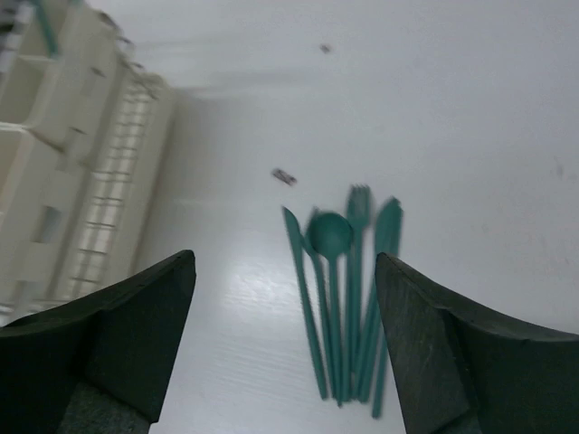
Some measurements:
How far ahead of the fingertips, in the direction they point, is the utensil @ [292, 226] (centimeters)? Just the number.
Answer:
14.9
